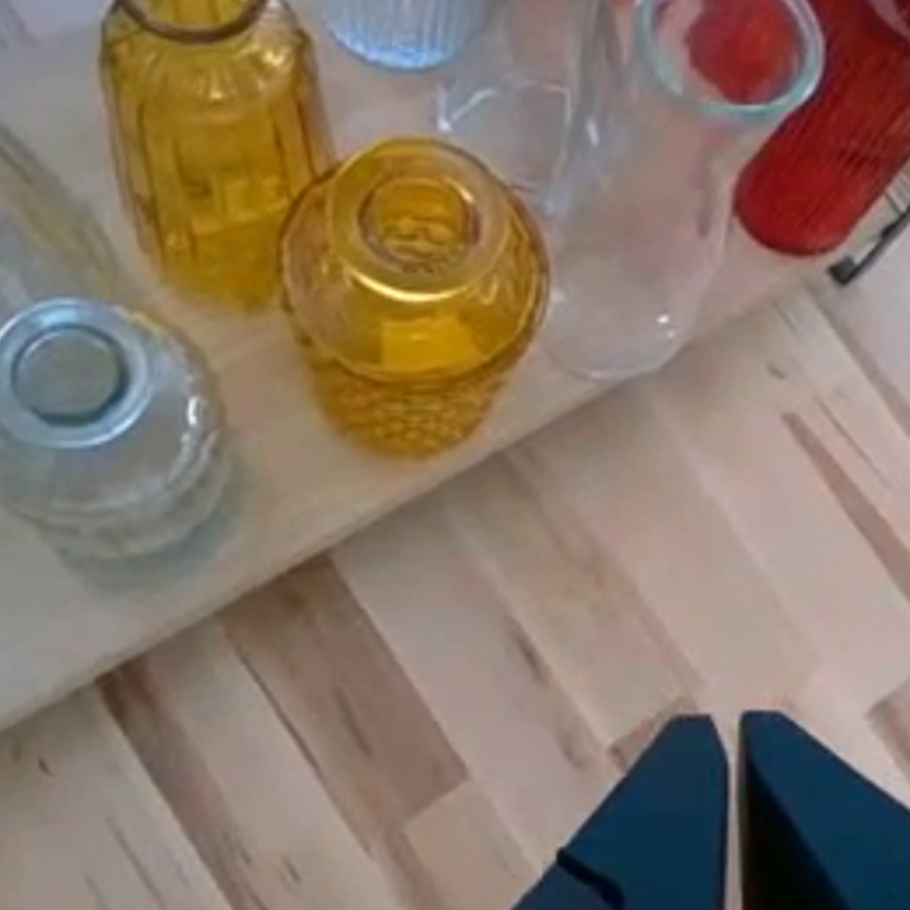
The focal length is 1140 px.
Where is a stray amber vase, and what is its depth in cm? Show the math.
Location: (414, 271)
Edge pixels: (300, 336), (544, 250)
Size in the image = sqrt((544 - 300)**2 + (336 - 250)**2) = 259 px
Real size ~ 7.0 cm
Depth = focal length * real size / size in the image = 1140 * 7.0 / 259 = 30.8 cm
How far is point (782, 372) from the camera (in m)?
0.46
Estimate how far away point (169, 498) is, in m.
0.29
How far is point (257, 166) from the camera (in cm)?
31.4
